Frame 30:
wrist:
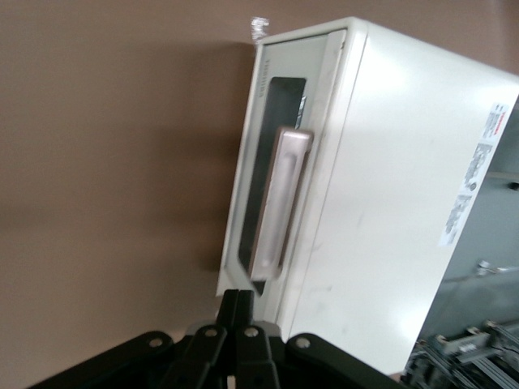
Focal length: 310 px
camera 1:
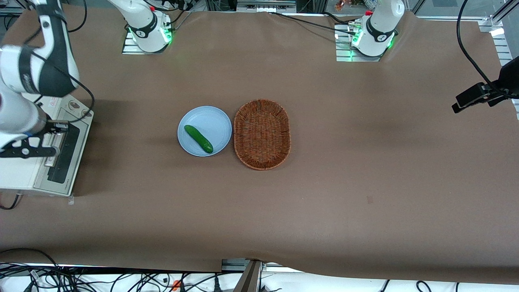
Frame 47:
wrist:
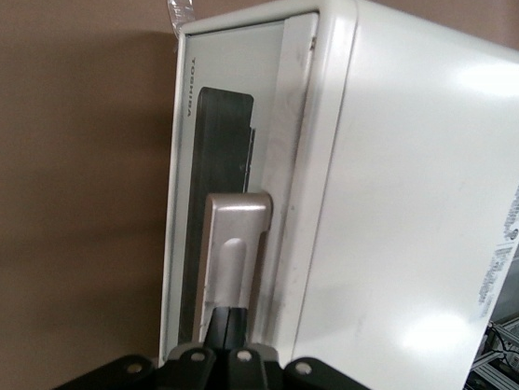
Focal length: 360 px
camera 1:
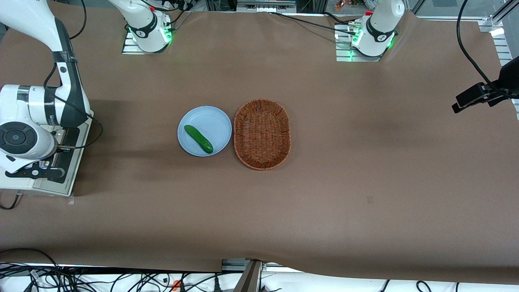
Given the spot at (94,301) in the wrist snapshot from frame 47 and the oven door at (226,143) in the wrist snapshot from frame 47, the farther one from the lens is the spot at (94,301) in the wrist snapshot from frame 47.
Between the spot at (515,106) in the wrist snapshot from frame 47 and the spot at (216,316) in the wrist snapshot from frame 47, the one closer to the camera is the spot at (216,316) in the wrist snapshot from frame 47.
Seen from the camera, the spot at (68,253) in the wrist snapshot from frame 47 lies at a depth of 0.307 meters.
